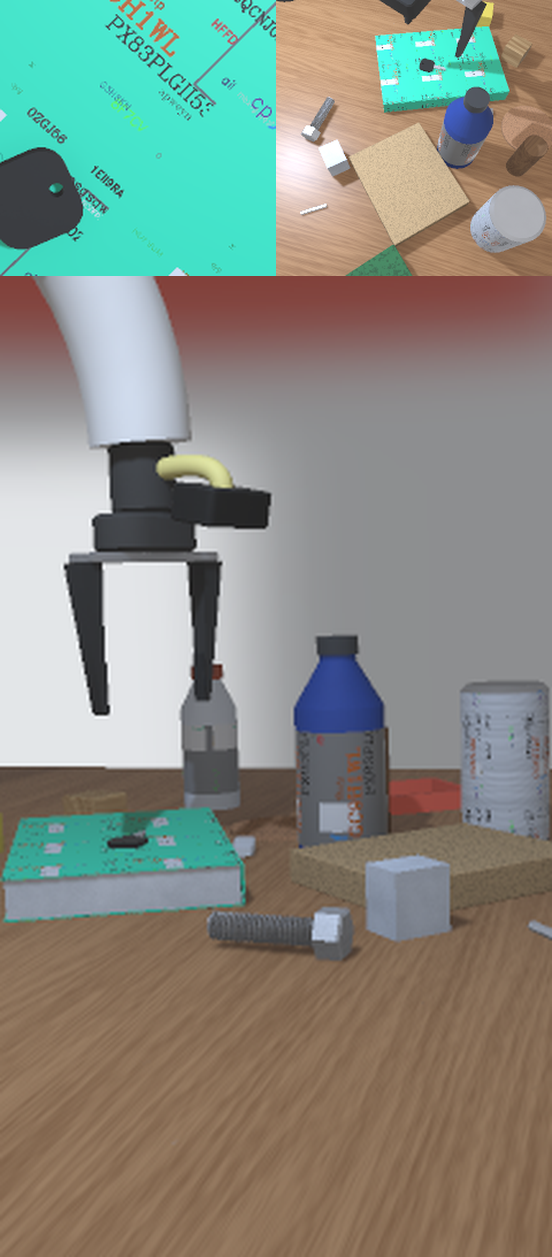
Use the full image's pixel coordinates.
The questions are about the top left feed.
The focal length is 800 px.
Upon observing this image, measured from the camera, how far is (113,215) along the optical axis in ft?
0.75

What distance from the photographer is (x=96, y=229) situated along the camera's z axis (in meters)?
0.23

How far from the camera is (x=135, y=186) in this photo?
22.7 centimetres

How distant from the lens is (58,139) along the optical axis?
0.718 ft

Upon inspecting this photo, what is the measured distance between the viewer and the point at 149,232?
23.2 cm

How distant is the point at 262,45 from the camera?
0.22 metres
